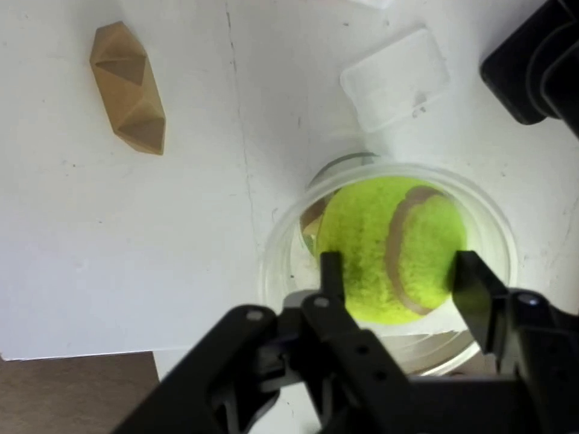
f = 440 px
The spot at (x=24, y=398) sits 1675 mm from the camera.
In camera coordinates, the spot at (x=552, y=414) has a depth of 72 mm.
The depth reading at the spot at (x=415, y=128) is 244 mm.
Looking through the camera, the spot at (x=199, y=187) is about 261 mm away.
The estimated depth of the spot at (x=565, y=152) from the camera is 247 mm.
